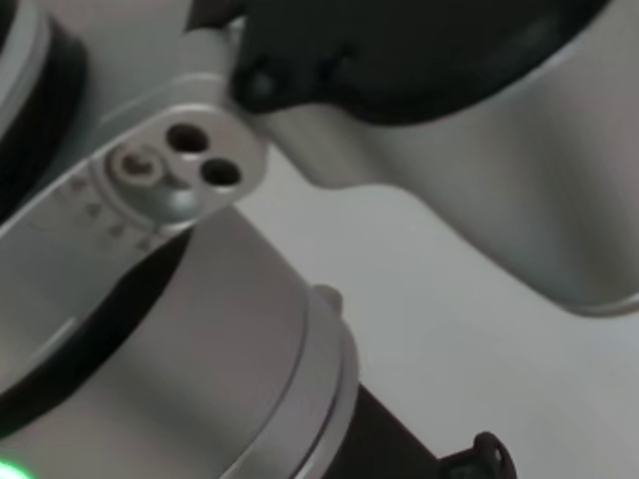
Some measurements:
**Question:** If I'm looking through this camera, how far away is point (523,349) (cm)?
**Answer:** About 49.0 cm

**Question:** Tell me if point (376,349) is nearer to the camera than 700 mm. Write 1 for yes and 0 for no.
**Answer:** 1

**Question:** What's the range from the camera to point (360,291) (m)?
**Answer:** About 0.543 m

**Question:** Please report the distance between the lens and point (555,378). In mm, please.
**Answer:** About 474 mm

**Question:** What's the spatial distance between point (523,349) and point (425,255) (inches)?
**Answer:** About 3.2 in

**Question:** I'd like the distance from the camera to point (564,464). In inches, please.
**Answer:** About 17.3 in

